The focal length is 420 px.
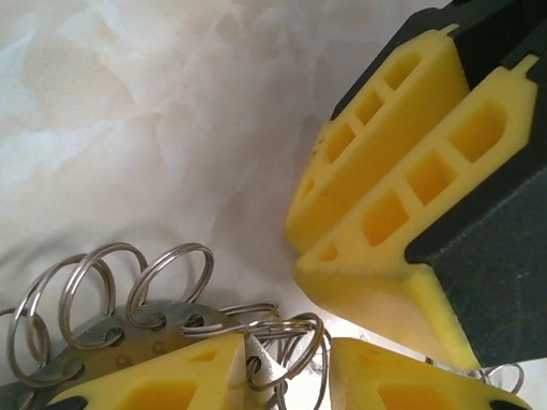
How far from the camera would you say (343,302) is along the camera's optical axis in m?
0.091

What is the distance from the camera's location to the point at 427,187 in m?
0.079

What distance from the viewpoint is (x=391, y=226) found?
84mm

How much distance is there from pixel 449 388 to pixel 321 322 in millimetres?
47

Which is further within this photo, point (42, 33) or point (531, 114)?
point (42, 33)

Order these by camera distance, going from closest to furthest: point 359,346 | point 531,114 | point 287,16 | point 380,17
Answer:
point 531,114 → point 359,346 → point 287,16 → point 380,17

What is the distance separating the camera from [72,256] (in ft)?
0.316

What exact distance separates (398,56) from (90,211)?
0.276ft

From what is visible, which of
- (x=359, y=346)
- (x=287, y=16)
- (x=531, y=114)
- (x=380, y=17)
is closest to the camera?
(x=531, y=114)

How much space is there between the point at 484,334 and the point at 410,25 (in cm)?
7.8

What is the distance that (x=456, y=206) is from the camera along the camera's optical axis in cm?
6.6

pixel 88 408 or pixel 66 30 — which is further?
pixel 66 30

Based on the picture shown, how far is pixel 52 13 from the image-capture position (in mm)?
107

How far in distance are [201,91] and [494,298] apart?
0.090 meters

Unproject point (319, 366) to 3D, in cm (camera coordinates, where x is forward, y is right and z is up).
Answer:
(11.6, 1.3, -4.5)

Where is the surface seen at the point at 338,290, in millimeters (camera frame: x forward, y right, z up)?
(87, 14, -18)

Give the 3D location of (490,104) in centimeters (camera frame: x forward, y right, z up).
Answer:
(7.1, 3.8, 1.7)

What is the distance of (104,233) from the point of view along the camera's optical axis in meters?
0.100

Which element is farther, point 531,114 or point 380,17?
point 380,17

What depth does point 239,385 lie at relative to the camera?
87mm

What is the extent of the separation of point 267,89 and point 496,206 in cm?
8.6

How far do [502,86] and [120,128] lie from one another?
87 millimetres

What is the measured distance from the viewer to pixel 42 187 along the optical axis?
0.097 m
